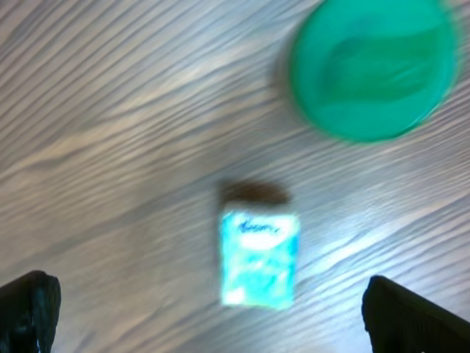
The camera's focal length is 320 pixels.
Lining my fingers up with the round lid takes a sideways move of 0.07 meters to the right.
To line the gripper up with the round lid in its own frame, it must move 0.06 meters up.
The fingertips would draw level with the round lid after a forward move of 0.06 meters.
